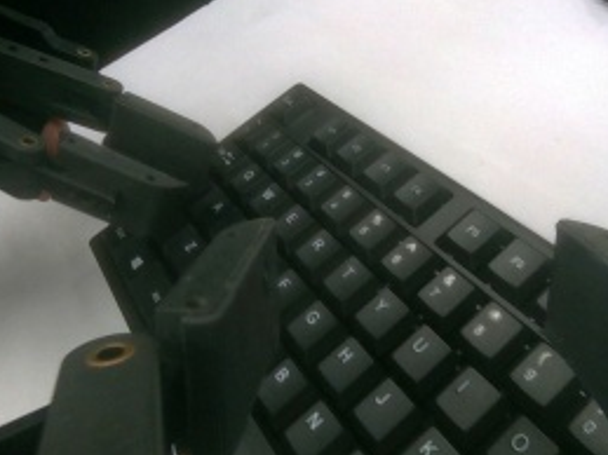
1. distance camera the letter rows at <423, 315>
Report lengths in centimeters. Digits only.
15.6
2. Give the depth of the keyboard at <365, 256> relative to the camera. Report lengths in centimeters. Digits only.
17.5
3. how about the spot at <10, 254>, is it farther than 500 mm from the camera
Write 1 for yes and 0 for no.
0
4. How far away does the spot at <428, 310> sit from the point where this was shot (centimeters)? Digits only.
15.3
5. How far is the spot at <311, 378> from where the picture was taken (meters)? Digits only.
0.158
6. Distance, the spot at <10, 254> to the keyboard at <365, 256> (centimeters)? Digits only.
20.4
